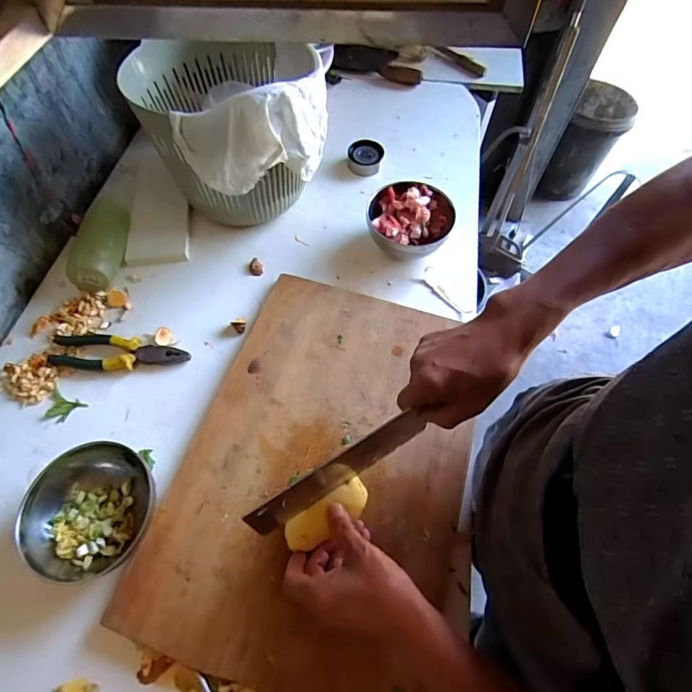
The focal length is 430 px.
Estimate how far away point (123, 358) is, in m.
0.609
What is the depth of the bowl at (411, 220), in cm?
69.8
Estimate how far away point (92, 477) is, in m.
0.470
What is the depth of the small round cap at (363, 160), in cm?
81.6
